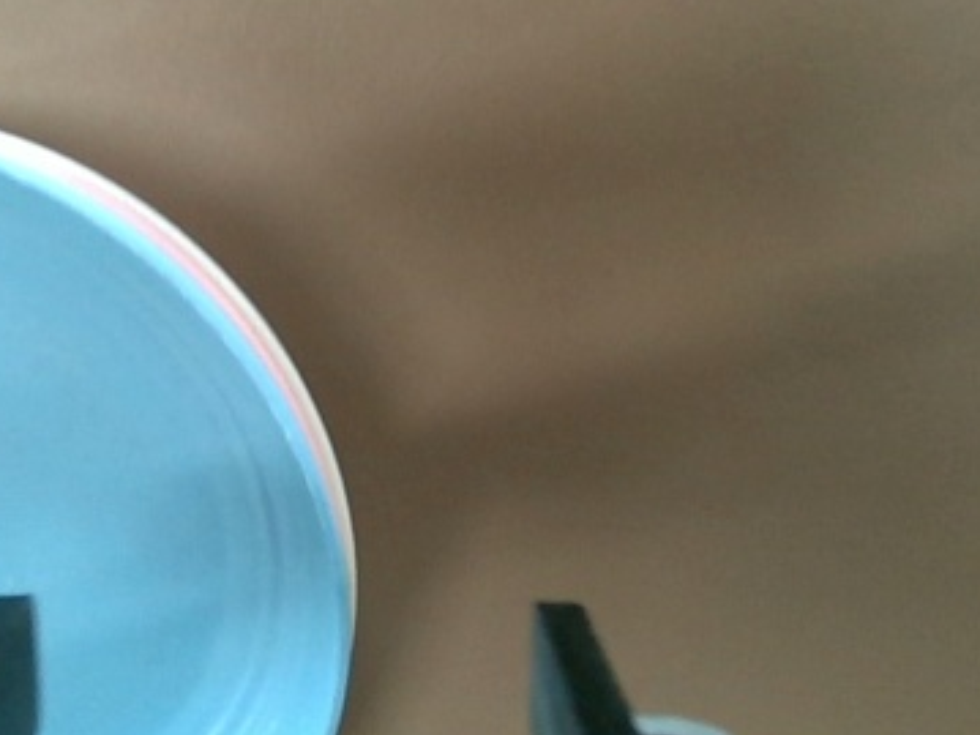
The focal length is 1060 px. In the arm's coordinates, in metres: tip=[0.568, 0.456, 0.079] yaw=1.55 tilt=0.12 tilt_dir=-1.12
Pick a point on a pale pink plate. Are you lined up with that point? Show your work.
Pale pink plate: pixel (320, 452)
Spot straight below the gripper: (333, 509)
Gap right in the picture ≈ -0.003 m
Gap up in the picture ≈ 0.011 m
Picture right, in the arm's axes = (cos(yaw), sin(yaw)) = (cos(1.55), sin(1.55)) = (0.021, 1.000)
Picture up, in the arm's axes = (-sin(yaw), cos(yaw)) = (-1.000, 0.021)
Move = gap right × picture right + gap up × picture up = -0.003 × (0.021, 1.000) + 0.011 × (-1.000, 0.021) = (-0.011, -0.003) m
New position = tip + move = (0.568, 0.456) + (-0.011, -0.003) = (0.557, 0.453) m
Length of the move = √((-0.011)² + (-0.003)²) = 0.011 m
Lined up (within 0.02 m)? 0.011 < 0.02, so yes
